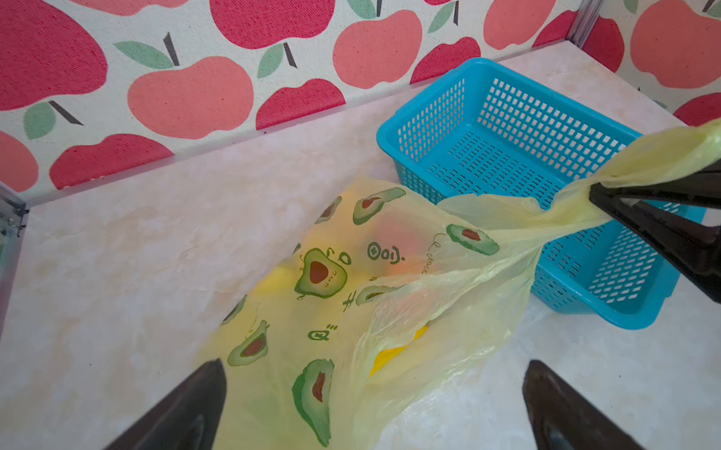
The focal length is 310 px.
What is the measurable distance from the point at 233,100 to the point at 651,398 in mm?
696

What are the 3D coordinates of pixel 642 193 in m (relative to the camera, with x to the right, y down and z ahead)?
(0.163, -0.017, 0.169)

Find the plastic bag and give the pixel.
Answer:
[319, 310]

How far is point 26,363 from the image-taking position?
38.9 centimetres

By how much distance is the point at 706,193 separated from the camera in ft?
0.465

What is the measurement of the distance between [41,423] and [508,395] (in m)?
0.504

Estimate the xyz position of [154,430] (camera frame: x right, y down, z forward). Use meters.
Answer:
(-0.043, 0.040, 0.069)

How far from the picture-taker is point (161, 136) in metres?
0.536

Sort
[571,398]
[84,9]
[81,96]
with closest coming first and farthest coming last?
1. [571,398]
2. [84,9]
3. [81,96]

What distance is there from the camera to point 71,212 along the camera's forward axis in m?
0.493

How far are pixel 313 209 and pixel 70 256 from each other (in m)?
0.344

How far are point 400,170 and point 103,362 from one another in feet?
1.382

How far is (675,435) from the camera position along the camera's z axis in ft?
1.054

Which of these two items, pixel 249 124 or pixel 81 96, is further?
pixel 249 124

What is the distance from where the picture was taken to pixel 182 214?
0.484 m

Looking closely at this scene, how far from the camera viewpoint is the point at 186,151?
575 millimetres

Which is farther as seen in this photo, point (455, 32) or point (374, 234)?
point (455, 32)

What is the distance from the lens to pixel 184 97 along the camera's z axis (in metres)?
0.503
